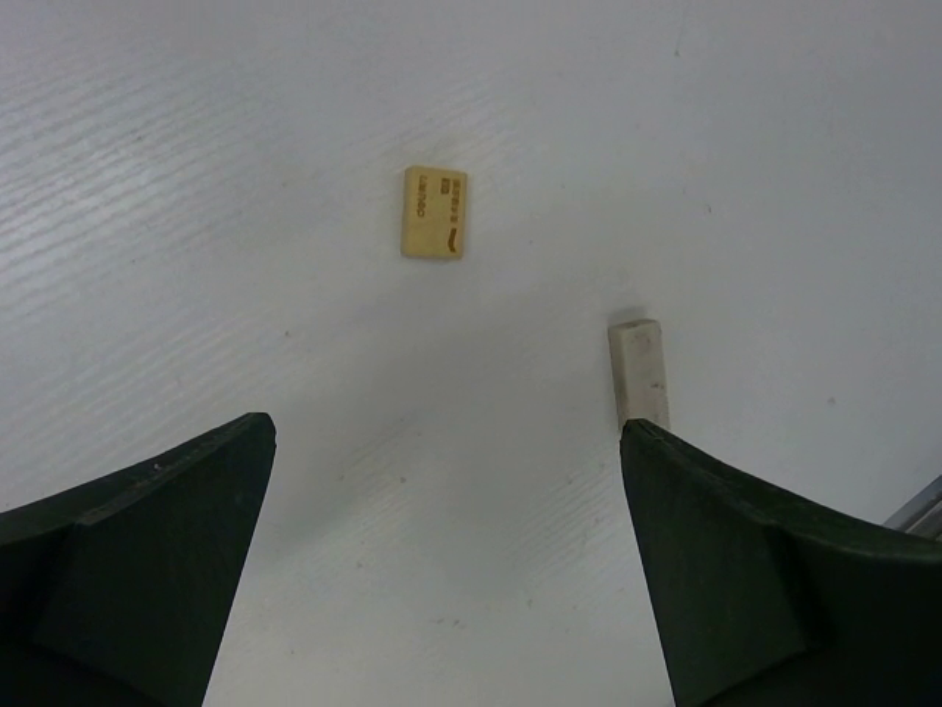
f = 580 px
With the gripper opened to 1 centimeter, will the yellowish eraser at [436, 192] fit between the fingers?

Nope

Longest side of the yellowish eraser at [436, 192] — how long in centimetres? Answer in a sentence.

The longest side of the yellowish eraser at [436, 192] is approximately 3.2 centimeters.

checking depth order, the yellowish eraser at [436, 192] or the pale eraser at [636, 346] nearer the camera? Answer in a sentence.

Of the yellowish eraser at [436, 192] and the pale eraser at [636, 346], the camera is closer to the yellowish eraser.

